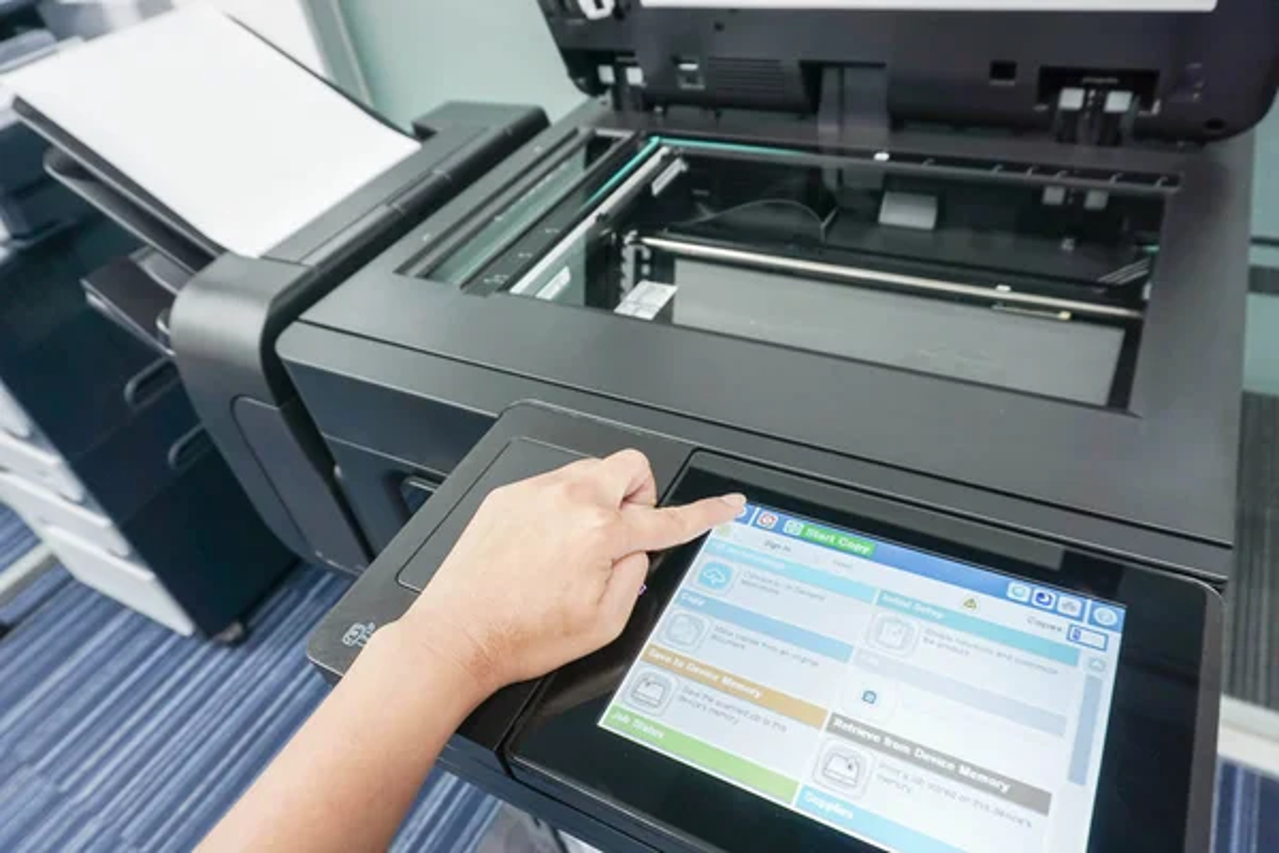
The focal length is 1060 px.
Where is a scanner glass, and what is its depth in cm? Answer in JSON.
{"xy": [843, 254], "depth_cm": 65.3}
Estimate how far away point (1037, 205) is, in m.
0.631
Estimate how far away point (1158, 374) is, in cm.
47.4
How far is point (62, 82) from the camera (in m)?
0.680
